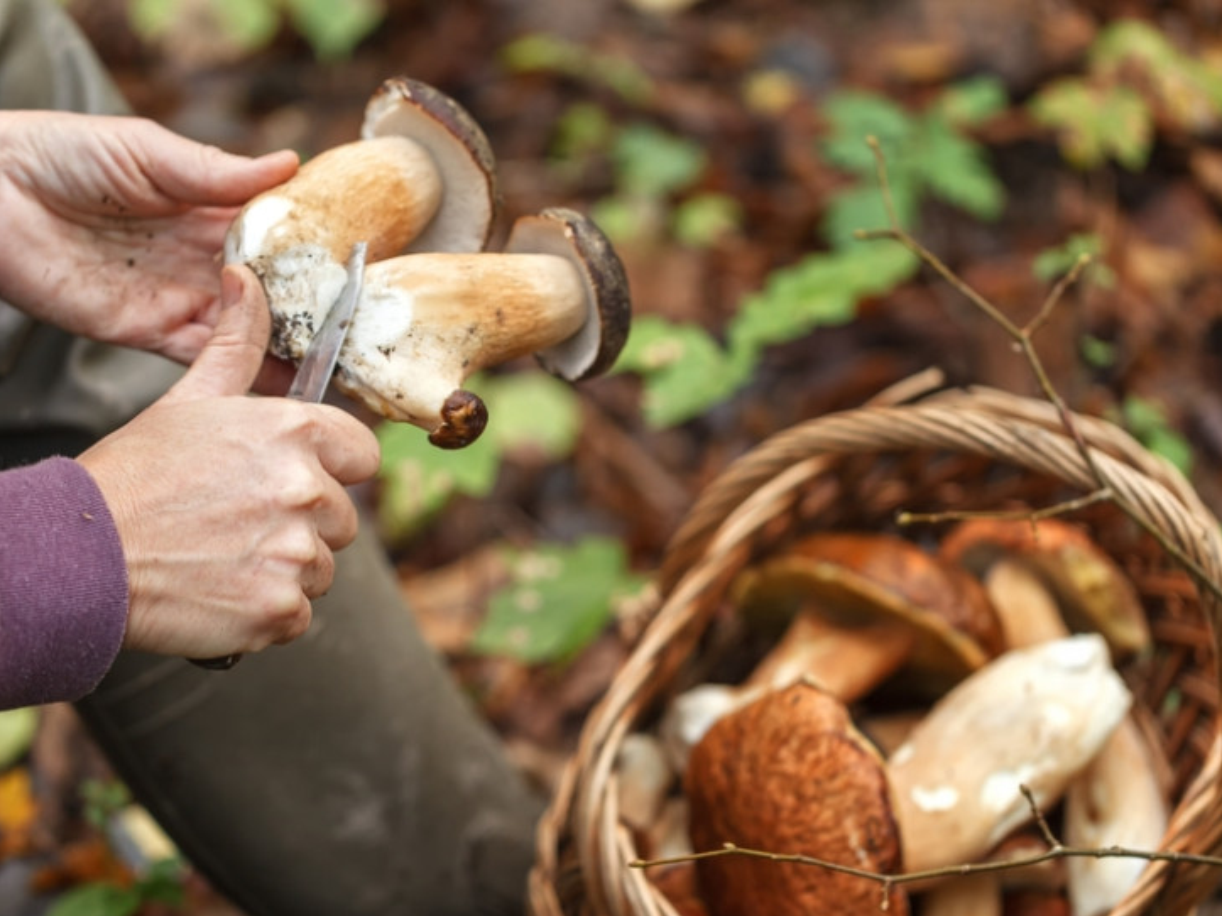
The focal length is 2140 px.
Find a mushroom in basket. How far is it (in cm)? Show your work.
Location: (879, 808)
Opposite edges: (707, 910), (1112, 670)
Span in pixels = √((1112 − 707)² + (910 − 670)²) = 471 px
Real span ≈ 17.6 cm
Depth = focal length × real span ÷ span in pixels = 2140 × 17.6 ÷ 471 = 80.0 cm
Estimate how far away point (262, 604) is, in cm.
68.2
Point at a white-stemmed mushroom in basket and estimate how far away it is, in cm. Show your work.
Location: (1126, 752)
Opposite edges: (1041, 523), (1129, 891)
Span in pixels = √((1129 − 1041)² + (891 − 523)²) = 378 px
Real span ≈ 15.3 cm
Depth = focal length × real span ÷ span in pixels = 2140 × 15.3 ÷ 378 = 86.6 cm
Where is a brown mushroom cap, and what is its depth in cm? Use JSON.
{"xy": [801, 813], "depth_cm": 77.7}
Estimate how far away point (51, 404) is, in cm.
81.9
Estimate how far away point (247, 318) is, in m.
0.725
